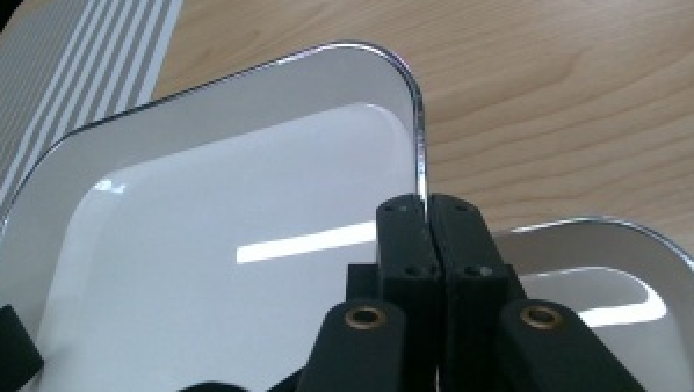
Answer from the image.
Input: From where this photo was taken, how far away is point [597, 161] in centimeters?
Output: 17.3
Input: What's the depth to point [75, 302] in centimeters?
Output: 18.5
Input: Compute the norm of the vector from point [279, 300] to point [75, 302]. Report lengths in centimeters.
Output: 8.2
